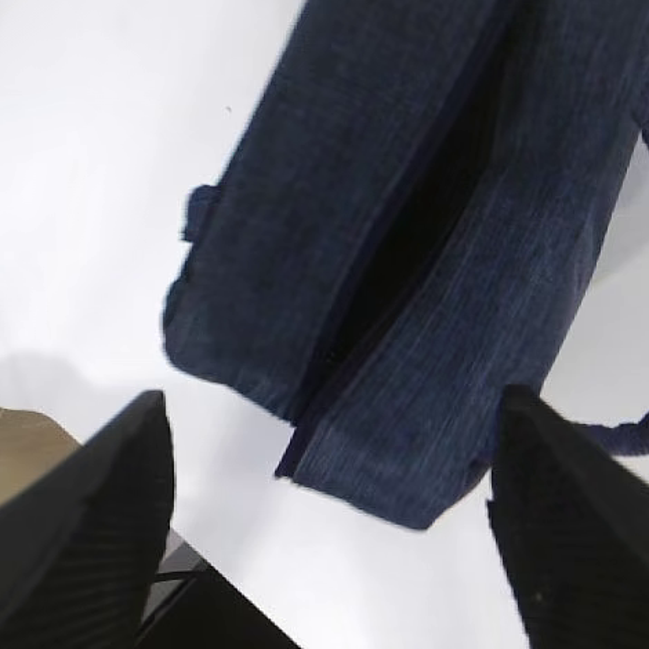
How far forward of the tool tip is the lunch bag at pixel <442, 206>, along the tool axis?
Around 0.091 m to go.
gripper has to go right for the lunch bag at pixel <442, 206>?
Yes.
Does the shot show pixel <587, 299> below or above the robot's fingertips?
In the shot, pixel <587, 299> is above the robot's fingertips.
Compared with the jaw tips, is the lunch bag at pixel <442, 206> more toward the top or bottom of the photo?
The lunch bag at pixel <442, 206> is nearer the top of the photo than the jaw tips.
